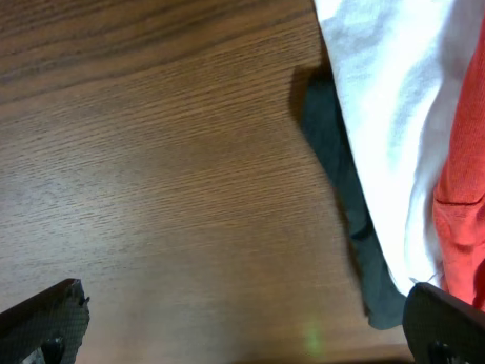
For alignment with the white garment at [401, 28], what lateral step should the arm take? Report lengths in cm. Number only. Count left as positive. -6.5
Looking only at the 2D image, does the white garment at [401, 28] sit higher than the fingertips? yes
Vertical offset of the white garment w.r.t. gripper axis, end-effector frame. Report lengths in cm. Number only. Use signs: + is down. -6.7
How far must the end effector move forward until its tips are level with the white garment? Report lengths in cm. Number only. 8.2
